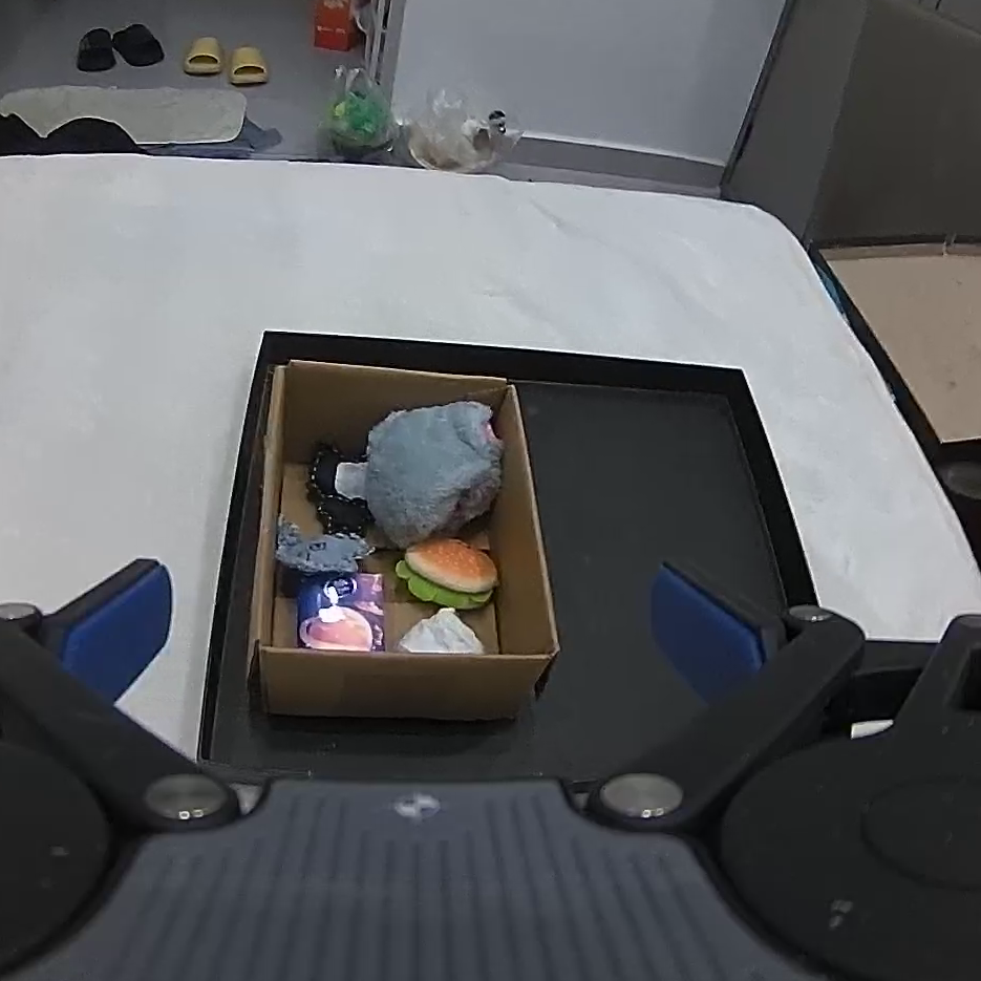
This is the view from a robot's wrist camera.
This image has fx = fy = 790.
I need to know whether the small grey-blue toy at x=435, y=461 is too wide for fingers that open to 0.04m. Is it?
Yes
Which way, left or right, should the black tray at x=652, y=461 be dragged across the image to reach the small grey-blue toy?
left
Imagine someone sliding the black tray at x=652, y=461 over to the large cardboard box at x=319, y=404. Right or left, in the image?
left
